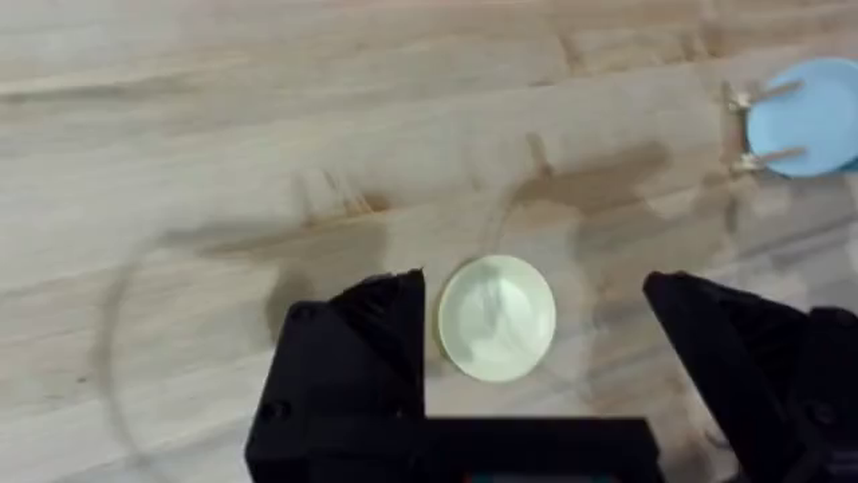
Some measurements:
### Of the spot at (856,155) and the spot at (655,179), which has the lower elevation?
the spot at (655,179)

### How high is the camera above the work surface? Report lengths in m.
0.413 m

